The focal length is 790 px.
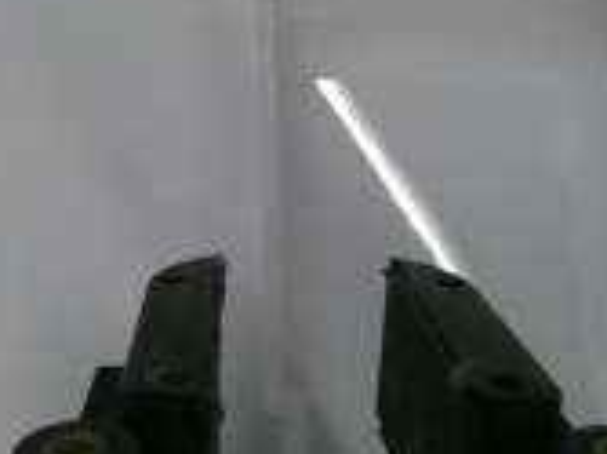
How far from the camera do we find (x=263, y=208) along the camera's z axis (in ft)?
0.452

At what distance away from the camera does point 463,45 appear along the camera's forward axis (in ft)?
0.518

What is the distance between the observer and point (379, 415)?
0.124 metres

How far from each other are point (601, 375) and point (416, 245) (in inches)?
1.46

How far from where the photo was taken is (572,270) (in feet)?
0.465

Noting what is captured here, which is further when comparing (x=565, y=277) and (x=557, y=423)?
(x=565, y=277)

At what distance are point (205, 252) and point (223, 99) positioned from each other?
0.030 m

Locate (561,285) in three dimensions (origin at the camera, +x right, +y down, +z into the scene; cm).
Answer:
(4.4, 1.0, 14.0)

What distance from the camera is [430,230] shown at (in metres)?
0.142

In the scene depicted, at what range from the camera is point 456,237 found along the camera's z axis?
0.141 meters

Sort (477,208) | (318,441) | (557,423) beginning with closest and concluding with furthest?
(557,423), (318,441), (477,208)

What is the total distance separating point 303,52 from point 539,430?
0.098 meters

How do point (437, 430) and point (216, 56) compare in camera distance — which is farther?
point (216, 56)

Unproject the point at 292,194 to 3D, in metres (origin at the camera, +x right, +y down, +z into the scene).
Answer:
(-0.002, -0.006, 0.141)

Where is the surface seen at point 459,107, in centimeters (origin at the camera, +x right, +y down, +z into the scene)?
(2.9, -2.2, 15.2)

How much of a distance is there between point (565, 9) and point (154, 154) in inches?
3.43

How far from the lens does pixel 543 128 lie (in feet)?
0.501

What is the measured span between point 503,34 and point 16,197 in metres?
0.098

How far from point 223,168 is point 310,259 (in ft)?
0.074

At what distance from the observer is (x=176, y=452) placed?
0.072 meters

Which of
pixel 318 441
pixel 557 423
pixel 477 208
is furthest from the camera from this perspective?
pixel 477 208

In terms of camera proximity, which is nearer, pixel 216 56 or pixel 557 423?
pixel 557 423

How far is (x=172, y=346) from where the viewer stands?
0.259ft
